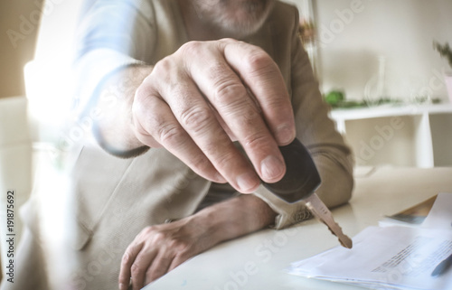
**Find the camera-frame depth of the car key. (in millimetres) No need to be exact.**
about 368 mm

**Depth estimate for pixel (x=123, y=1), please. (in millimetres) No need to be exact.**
about 368 mm

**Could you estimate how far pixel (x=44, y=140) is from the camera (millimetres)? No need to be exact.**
about 402 mm

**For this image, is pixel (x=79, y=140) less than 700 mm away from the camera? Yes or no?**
yes

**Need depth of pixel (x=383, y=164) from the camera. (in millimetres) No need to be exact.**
about 368 mm

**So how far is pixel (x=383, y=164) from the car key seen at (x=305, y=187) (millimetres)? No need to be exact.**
about 49 mm

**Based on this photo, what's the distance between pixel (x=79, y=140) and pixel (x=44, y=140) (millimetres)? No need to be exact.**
about 34 mm

